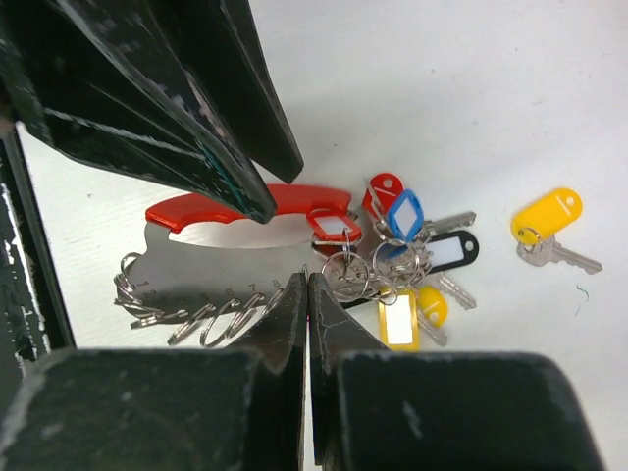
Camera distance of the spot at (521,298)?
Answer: Its depth is about 0.233 m.
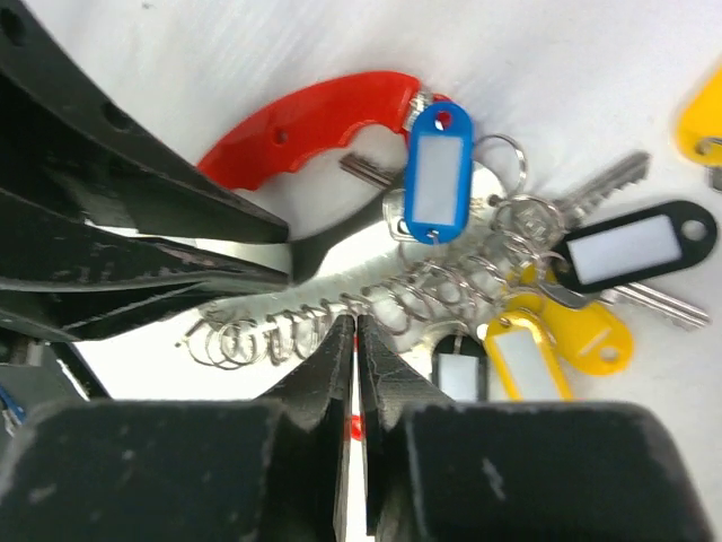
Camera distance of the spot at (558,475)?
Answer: Its depth is about 0.030 m.
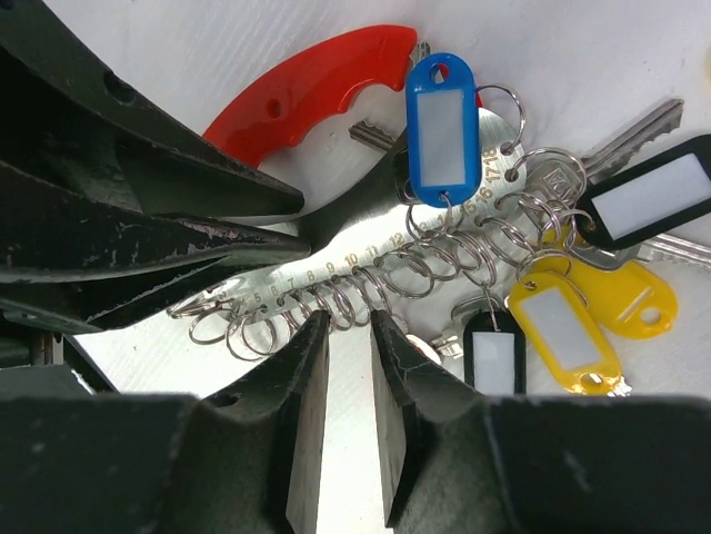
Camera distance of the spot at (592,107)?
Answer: Its depth is about 0.135 m.
